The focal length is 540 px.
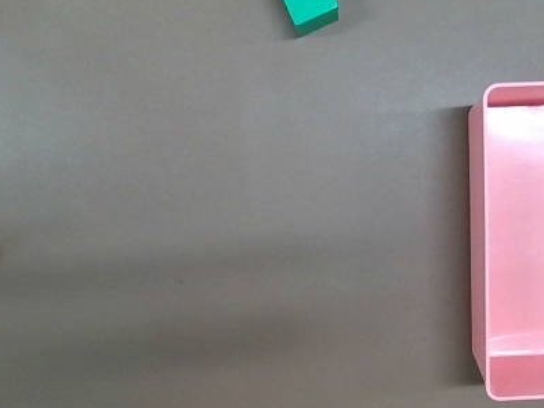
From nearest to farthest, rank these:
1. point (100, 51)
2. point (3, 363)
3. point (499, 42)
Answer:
point (499, 42) → point (100, 51) → point (3, 363)

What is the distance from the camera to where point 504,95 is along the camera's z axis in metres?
0.53

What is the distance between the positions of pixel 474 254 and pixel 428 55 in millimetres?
230

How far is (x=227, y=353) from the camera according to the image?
0.66m

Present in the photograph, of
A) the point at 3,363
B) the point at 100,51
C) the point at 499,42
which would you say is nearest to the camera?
the point at 499,42

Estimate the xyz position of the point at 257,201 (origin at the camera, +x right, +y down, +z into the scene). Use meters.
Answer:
(-0.015, -0.002, 0.635)

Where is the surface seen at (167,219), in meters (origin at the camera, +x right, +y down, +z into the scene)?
(-0.121, 0.020, 0.651)

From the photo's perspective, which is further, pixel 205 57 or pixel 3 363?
pixel 3 363

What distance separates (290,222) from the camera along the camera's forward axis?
0.63 metres

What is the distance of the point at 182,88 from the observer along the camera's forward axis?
2.088 ft

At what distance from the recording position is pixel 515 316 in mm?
604

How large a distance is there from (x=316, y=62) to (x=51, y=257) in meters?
0.39

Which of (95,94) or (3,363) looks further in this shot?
(3,363)

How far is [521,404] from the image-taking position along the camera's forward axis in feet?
2.00

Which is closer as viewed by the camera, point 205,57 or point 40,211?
point 205,57

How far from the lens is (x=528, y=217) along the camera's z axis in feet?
1.95

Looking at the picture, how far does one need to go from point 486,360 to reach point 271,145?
337 millimetres

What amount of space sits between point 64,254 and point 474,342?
501 mm

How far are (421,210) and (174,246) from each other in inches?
11.62

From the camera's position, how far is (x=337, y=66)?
611 mm

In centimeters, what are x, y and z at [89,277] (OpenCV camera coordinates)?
(-21.8, 9.0, 67.0)

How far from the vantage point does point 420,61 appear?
0.60 m

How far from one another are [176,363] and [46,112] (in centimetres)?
33.2
